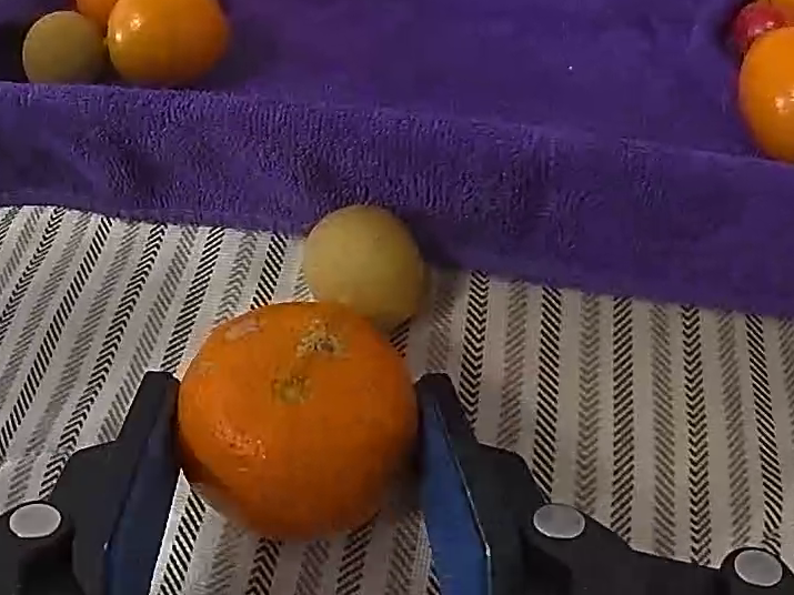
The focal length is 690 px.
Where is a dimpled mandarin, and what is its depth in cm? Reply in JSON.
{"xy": [298, 434], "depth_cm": 9.7}
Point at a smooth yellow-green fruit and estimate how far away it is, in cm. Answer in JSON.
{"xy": [368, 264], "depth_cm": 12.8}
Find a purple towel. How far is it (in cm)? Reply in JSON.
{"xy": [506, 40], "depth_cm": 18.7}
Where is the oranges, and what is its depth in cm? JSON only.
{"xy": [151, 7], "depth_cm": 18.0}
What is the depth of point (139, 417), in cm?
10.1
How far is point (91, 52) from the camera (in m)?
0.19
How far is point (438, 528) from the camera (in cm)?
9.1
